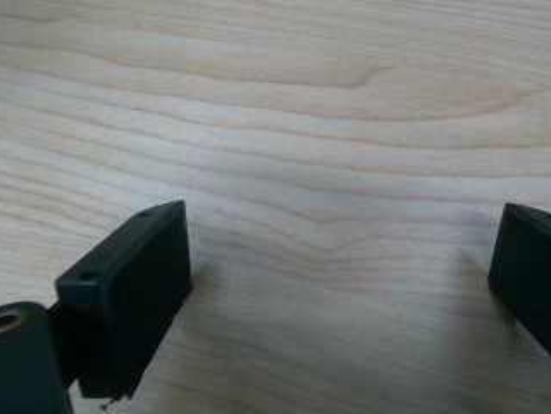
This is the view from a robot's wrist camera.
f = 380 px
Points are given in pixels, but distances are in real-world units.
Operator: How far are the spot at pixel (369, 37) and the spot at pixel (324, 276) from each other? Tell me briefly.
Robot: roughly 3.9 inches
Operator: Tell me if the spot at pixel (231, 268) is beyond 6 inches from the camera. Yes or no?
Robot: No
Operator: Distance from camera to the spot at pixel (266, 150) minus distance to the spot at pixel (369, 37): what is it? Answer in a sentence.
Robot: My estimate is -0.9 inches.
